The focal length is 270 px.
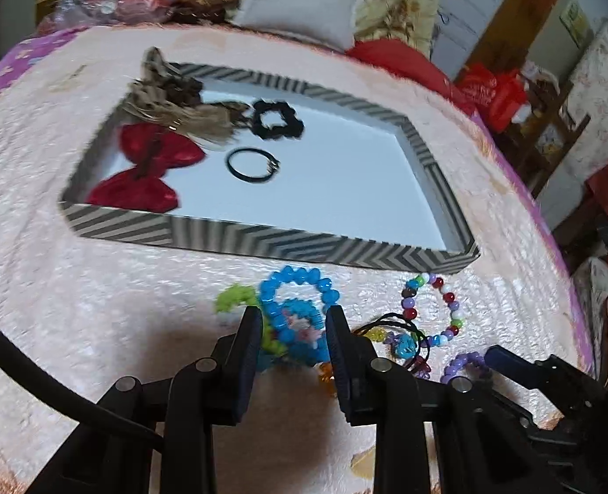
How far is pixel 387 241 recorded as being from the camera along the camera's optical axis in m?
0.230

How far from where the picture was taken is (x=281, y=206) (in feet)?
0.692

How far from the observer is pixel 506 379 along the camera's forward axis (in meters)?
0.189

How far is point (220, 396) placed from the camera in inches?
2.69

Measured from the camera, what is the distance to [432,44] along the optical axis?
2.903ft

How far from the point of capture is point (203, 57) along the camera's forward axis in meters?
0.339

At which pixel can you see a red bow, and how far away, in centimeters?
(149, 165), 17.1 centimeters

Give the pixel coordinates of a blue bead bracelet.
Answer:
[295,305]

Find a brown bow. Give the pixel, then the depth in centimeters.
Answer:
(172, 103), 21.3 centimeters

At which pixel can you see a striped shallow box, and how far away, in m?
(250, 241), 0.159 m

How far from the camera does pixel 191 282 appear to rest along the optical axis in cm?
15.6

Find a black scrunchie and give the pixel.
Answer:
[277,118]

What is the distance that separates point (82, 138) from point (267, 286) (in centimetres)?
23.6

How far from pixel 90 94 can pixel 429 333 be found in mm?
454

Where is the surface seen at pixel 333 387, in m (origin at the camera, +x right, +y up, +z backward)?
(0.018, -0.086, -0.148)

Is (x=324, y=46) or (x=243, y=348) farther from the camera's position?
(x=324, y=46)

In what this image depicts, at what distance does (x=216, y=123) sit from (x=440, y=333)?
264 mm

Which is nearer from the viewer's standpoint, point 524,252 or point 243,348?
point 243,348

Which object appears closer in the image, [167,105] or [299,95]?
[167,105]

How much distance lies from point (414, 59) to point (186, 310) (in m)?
0.842

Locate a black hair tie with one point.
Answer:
(250, 165)

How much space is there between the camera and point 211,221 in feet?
0.456

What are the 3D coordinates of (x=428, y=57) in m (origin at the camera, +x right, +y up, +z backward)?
(0.547, 0.812, -0.866)
